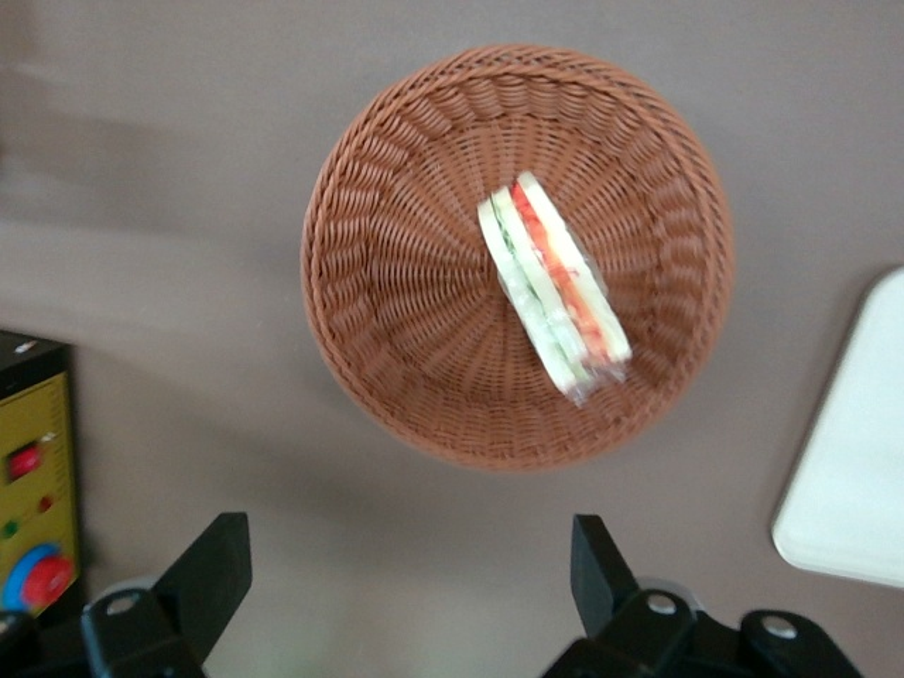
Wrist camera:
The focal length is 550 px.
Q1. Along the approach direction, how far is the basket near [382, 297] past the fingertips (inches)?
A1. Close to 11.1 inches.

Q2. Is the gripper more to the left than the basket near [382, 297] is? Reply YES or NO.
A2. NO.

